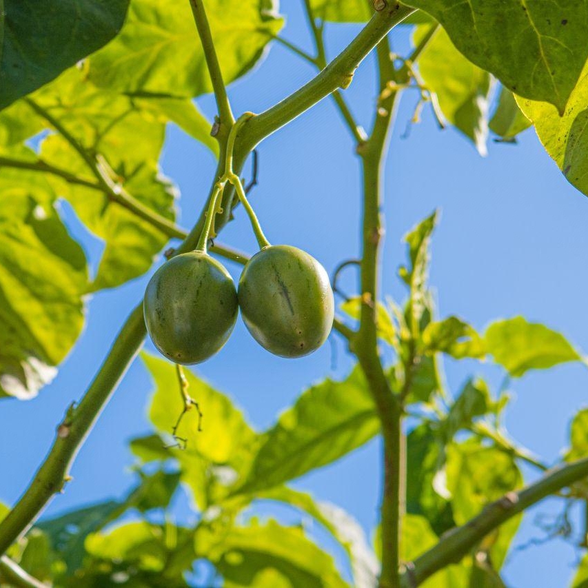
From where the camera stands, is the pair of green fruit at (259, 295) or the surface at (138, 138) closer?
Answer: the pair of green fruit at (259, 295)
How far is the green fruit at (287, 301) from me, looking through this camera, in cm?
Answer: 62.4 cm
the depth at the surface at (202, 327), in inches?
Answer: 24.8 in
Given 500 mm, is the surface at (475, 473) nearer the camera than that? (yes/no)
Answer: no
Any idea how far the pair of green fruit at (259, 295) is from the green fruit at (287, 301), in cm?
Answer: 1.4 cm
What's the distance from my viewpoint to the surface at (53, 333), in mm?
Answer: 956 mm
